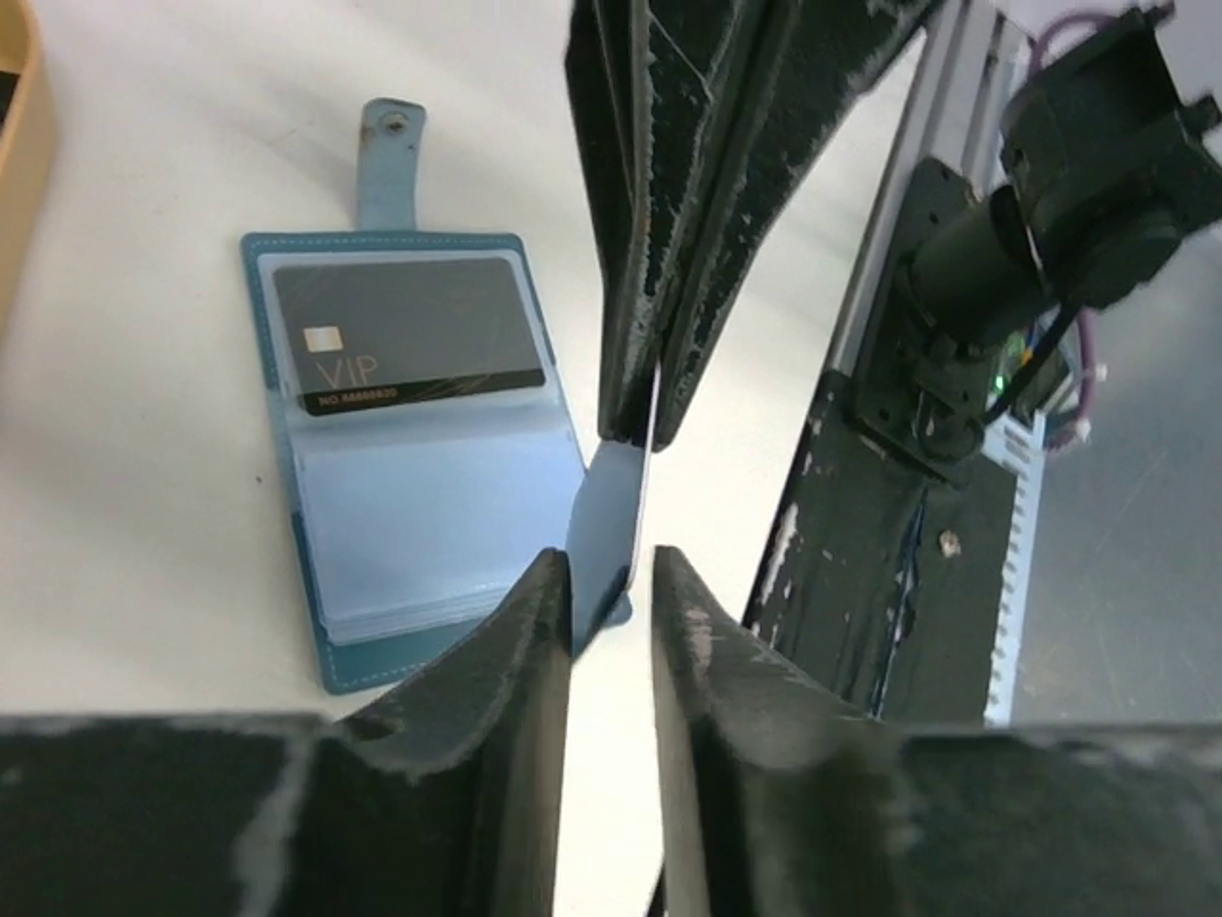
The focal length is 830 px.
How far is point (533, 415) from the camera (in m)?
0.30
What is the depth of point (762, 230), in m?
0.12
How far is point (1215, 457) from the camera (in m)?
0.49
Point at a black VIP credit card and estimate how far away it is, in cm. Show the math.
Pixel: (407, 329)
Edge pixels: (287, 343), (525, 311)
Size in pixels = √((525 - 287)² + (343 - 311)²) = 240 px
True size ≈ 8.5 cm
Distance from the camera = focal length × true size / size in pixels = 830 × 8.5 / 240 = 29.4 cm
